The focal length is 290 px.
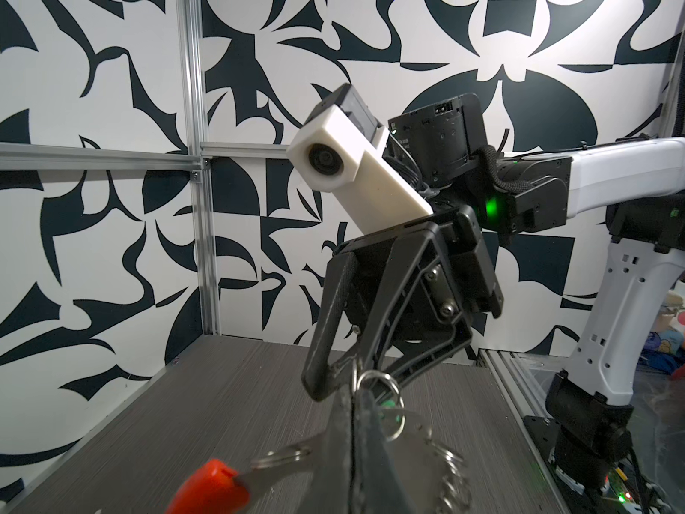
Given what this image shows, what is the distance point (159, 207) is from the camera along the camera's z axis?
2.072ft

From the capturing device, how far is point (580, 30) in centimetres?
54.0

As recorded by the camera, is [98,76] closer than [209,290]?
Yes

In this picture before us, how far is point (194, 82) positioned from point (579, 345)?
88.5 cm

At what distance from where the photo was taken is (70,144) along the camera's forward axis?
0.45m

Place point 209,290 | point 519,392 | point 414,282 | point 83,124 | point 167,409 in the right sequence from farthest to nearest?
point 209,290
point 519,392
point 167,409
point 83,124
point 414,282

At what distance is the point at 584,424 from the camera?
0.38 meters

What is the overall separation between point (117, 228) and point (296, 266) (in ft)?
1.23

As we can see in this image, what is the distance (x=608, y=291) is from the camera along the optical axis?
0.37 meters

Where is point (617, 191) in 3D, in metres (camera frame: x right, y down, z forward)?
(0.278, -0.062, 0.278)

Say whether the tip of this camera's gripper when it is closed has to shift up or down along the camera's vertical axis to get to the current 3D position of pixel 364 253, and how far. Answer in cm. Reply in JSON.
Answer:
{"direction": "up", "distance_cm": 5.0}

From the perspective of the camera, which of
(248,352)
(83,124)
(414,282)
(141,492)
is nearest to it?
(414,282)

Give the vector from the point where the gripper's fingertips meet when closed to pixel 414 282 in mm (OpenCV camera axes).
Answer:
(33, -36, 42)

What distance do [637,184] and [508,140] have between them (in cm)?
37.0

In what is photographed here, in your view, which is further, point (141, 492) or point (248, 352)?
point (248, 352)

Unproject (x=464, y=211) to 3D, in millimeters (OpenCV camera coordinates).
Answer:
(67, -24, 154)

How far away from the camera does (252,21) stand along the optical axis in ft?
2.07

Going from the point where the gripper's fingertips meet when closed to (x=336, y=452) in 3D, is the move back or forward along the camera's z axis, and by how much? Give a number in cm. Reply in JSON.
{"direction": "back", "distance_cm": 3.0}

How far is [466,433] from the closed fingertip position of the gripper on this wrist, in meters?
0.52

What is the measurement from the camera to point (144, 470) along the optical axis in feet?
1.43

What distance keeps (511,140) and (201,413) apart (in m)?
0.80

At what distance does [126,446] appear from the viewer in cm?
47.1

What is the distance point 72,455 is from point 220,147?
588 millimetres

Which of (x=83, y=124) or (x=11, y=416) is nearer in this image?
(x=11, y=416)

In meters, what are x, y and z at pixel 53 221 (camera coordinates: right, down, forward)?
(-0.431, -0.050, 0.439)

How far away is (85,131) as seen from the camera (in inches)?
18.38

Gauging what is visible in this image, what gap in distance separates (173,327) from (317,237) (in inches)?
15.76
